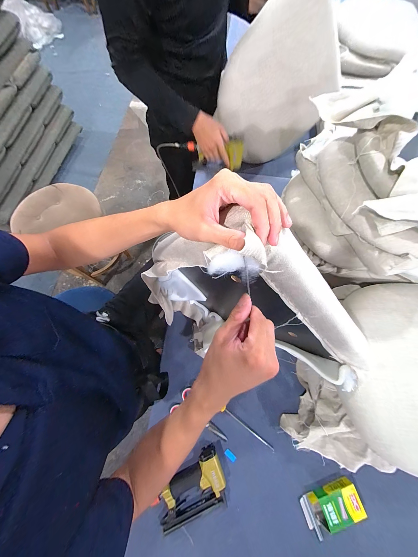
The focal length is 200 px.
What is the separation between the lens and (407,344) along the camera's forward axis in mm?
480

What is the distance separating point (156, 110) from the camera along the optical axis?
71.7 centimetres

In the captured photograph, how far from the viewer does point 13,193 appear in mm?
1382

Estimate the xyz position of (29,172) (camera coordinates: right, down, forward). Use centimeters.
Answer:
(-136.8, -81.0, 149.2)

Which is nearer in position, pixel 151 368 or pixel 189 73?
pixel 151 368

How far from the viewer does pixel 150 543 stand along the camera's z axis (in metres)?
0.514

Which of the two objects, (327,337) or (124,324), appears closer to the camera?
(327,337)

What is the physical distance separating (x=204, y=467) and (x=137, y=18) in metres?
1.228

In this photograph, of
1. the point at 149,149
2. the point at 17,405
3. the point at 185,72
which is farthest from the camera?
the point at 149,149

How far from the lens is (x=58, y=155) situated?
5.636 feet

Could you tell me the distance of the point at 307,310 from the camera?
315 millimetres

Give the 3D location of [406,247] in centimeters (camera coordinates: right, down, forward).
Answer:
(46.5, -7.2, 46.1)

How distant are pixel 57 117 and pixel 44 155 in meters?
0.394

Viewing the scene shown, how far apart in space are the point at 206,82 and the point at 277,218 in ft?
2.571

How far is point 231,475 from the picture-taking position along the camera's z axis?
56.6 cm

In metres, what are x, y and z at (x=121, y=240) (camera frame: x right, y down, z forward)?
(-0.133, -0.058, 0.298)

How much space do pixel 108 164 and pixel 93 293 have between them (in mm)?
1680

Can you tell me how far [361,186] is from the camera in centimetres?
47.7

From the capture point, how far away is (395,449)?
0.408 metres

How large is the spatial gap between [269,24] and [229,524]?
4.598 ft

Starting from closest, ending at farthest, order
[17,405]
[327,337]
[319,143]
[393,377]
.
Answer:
1. [17,405]
2. [327,337]
3. [393,377]
4. [319,143]

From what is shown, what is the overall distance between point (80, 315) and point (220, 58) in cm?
92.0
